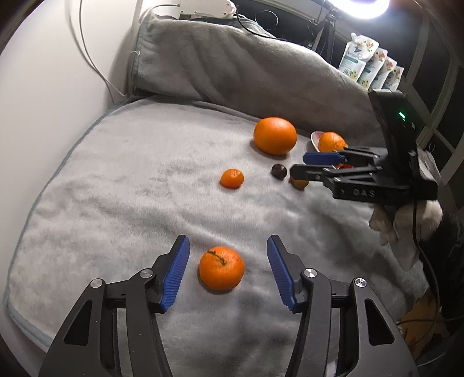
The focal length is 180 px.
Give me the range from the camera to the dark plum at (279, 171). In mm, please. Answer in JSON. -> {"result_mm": 248}
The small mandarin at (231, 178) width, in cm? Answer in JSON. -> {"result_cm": 2.9}
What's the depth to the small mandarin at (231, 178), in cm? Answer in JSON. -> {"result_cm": 21.3}
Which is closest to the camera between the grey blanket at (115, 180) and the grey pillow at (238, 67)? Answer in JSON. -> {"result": "grey blanket"}
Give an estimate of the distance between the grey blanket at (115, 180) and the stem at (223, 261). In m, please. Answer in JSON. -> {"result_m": 0.152}
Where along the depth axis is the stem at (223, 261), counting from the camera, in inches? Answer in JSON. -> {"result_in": 5.0}
